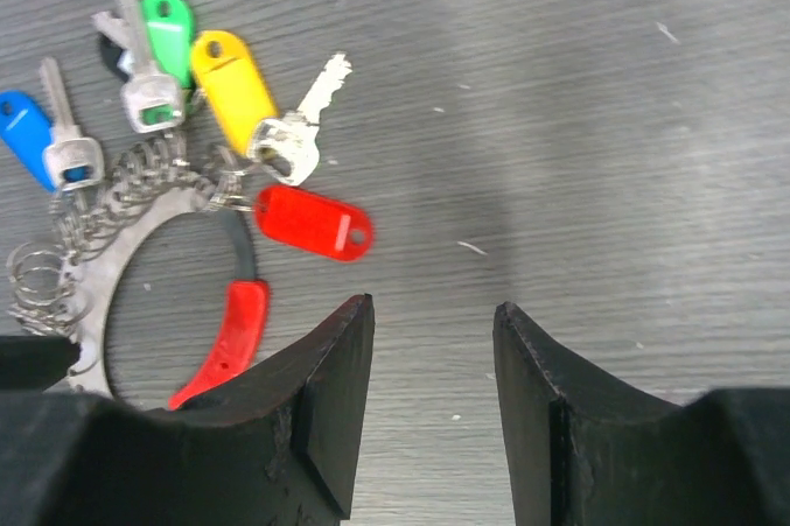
### After a quarter turn clockwise, is the green tag at (168, 13) above or below the red tag at (308, 222)? Format: JSON
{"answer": "above"}

### If a vertical line swept across the image from left to right, which would it hit last: the red tag at (308, 222) or the green tag at (168, 13)? Format: JSON
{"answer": "the red tag"}

### If the gripper's shell got scuffed by the tiny yellow-headed key at (223, 65), which side, right or left in the camera's view, would the scuff most likely be on? Format: JSON
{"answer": "left"}

